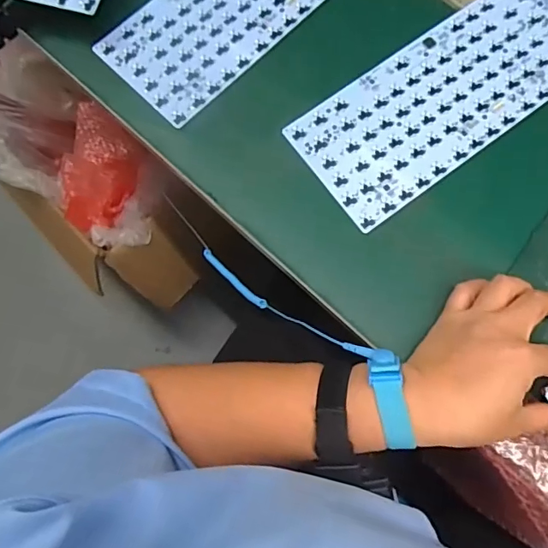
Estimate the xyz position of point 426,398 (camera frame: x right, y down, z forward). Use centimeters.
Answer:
(10.3, 8.3, 33.4)

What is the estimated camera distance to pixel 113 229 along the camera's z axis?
822 mm

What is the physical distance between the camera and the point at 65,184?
0.83m

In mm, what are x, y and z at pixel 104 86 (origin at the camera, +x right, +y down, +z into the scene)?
(-158, -176, 455)

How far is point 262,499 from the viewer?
26.3 centimetres

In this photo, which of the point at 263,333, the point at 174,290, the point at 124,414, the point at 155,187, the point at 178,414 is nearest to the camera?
the point at 124,414

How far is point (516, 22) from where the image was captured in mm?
448

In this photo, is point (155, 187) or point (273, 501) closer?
point (273, 501)

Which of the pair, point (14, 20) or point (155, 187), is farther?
point (155, 187)

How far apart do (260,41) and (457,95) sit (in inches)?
7.45

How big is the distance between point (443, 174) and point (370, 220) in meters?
0.08

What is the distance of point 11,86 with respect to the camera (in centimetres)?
83.2

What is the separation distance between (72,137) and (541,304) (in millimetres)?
829

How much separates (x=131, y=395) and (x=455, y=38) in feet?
1.37

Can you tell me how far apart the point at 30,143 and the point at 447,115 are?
0.74m

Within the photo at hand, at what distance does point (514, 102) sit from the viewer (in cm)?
43.2

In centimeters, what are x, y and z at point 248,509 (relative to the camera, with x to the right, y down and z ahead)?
(-1.2, 11.6, 25.3)

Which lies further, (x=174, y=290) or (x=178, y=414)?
(x=174, y=290)

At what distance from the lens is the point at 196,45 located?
0.46 metres

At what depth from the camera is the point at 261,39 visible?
1.490 ft

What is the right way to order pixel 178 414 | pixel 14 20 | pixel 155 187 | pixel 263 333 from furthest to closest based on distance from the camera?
pixel 155 187, pixel 263 333, pixel 14 20, pixel 178 414

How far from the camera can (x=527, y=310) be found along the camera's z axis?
13.95 inches

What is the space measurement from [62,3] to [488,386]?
46.6 cm
